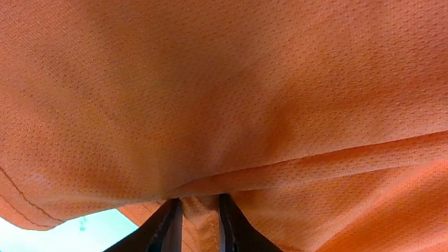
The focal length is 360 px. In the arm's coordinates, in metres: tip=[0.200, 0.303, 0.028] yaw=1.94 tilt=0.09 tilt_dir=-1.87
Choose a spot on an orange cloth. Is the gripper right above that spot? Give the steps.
Orange cloth: pixel (313, 76)
Where the gripper would land: (200, 203)
Offset right in the picture ≈ 0.033 m
Offset up in the picture ≈ 0.068 m
Picture right, in the arm's axes = (cos(yaw), sin(yaw)) = (cos(1.94), sin(1.94)) = (-0.361, 0.933)
Picture up, in the arm's axes = (-sin(yaw), cos(yaw)) = (-0.933, -0.361)
Move = offset right × picture right + offset up × picture up = 0.033 × (-0.361, 0.933) + 0.068 × (-0.933, -0.361) = (-0.075, 0.006) m
New position = tip + move = (0.200, 0.303) + (-0.075, 0.006) = (0.125, 0.309) m
Length of the move = √((-0.075)² + 0.006²) = 0.075 m
Lined up (within 0.02 m)? 0.075 ≥ 0.02, so no
